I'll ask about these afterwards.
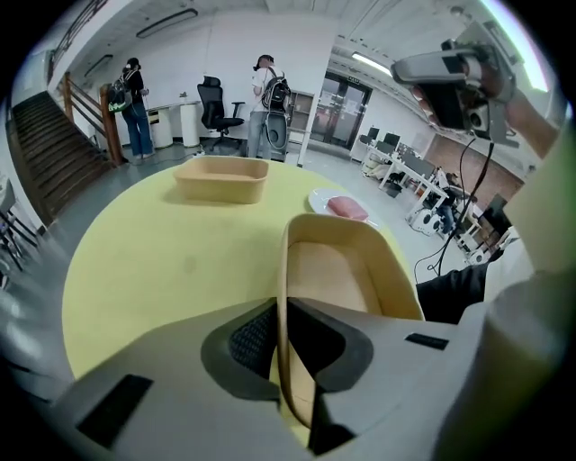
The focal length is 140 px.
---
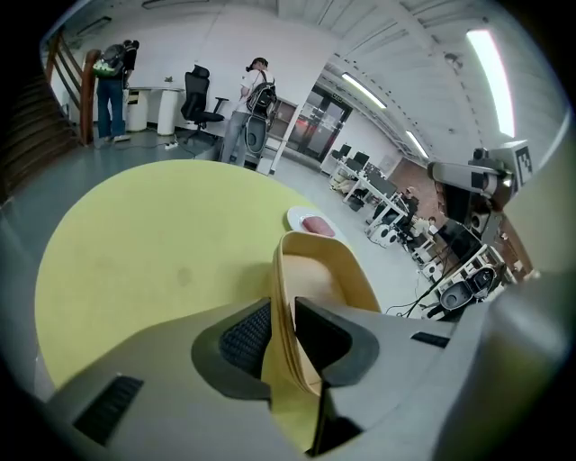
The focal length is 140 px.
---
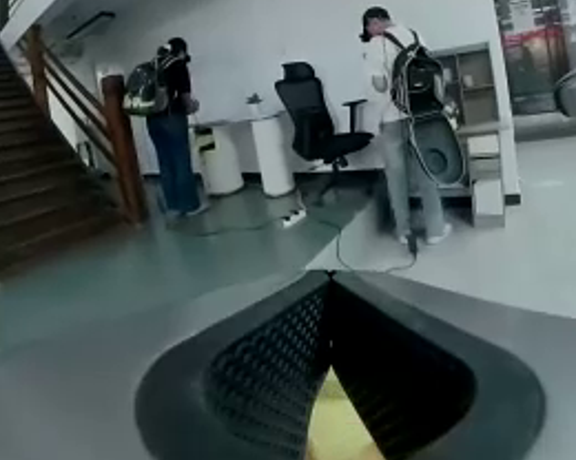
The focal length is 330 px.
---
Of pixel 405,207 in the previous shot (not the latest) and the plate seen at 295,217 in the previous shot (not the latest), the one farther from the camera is pixel 405,207 in the previous shot (not the latest).
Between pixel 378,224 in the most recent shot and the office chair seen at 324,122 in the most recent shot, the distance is 3 feet.
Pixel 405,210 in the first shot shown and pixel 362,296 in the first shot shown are 10 feet apart.
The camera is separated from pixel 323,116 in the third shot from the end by 12 feet.
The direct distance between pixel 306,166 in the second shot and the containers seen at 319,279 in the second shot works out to 15 feet.
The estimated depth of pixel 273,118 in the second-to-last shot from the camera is 6 feet.
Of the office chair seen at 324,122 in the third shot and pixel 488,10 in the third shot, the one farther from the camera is the office chair seen at 324,122 in the third shot.
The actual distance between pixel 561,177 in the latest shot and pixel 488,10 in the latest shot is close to 6 feet.
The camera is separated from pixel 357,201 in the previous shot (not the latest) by 10 feet.
